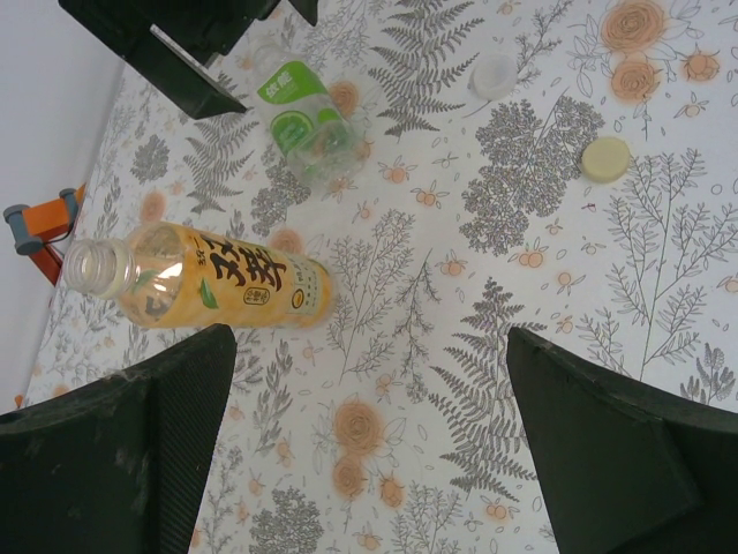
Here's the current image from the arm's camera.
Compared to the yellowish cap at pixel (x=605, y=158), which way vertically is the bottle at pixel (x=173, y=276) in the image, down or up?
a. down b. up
a.
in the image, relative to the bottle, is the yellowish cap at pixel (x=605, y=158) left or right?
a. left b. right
b.
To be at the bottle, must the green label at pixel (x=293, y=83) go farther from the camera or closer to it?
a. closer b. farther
a.
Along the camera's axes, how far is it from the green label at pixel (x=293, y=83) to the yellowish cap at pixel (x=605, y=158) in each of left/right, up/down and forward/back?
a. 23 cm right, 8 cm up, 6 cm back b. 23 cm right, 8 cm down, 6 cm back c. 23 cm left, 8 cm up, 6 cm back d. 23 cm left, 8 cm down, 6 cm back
b.
